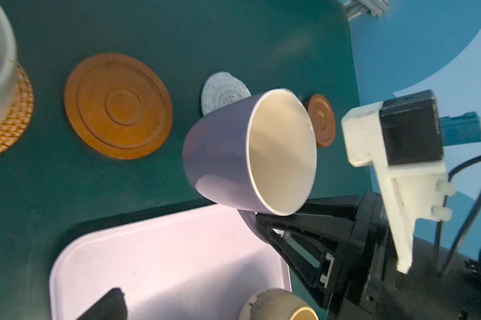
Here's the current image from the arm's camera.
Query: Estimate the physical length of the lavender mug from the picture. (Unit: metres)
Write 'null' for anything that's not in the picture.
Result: 0.113 m
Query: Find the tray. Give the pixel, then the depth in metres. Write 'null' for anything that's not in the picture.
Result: (148, 255), 0.276 m
